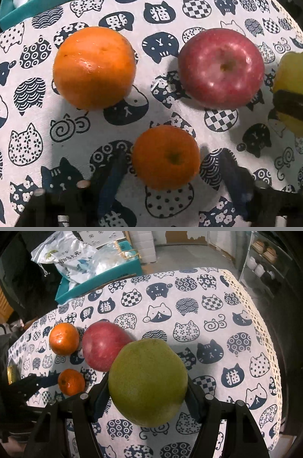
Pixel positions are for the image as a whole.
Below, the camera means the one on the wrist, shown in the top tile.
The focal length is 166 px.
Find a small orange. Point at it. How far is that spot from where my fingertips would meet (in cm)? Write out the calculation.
Where the fingertips would meet: at (171, 150), depth ≈ 13.1 cm
Small orange: at (165, 157), depth ≈ 8.7 cm
Forward = object depth - fingertip depth = 8.7 - 13.1 = -4.4 cm
Right of the fingertips ≈ -0.3 cm
Down from the fingertips ≈ -0.8 cm
Straight-line distance = √(forward² + right² + down²) = √((-4.4)² + (-0.3)² + (-0.8)²) = 4.5 cm
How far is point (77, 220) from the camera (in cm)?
4.7
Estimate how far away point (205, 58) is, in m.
0.12
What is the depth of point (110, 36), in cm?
9.9
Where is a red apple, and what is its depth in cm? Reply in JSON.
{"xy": [222, 67], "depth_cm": 11.5}
